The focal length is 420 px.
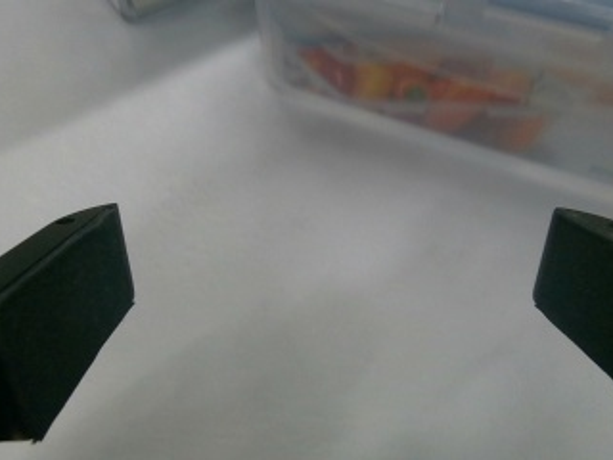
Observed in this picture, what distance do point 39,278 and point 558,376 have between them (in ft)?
0.45

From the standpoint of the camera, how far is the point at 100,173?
0.528ft

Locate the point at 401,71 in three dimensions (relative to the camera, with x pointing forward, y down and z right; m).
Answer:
(0.147, -0.056, 0.034)

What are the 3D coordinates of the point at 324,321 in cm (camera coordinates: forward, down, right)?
(13.3, 2.9, 0.6)

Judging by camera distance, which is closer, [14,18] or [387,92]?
[387,92]

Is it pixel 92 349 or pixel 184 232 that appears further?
pixel 184 232

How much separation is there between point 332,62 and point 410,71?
3.0cm

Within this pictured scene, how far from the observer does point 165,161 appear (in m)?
0.16

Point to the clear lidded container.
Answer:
(514,87)

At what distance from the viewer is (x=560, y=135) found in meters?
0.15

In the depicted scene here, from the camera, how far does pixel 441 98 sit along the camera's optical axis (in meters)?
0.15

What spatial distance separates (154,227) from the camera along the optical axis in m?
0.15

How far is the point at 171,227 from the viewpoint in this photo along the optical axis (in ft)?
0.49

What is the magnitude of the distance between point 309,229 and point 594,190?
0.364ft

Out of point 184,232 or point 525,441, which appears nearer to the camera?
point 525,441

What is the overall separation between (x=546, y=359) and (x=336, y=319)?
66 millimetres

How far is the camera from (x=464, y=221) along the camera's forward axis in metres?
0.15

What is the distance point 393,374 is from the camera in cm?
12.5
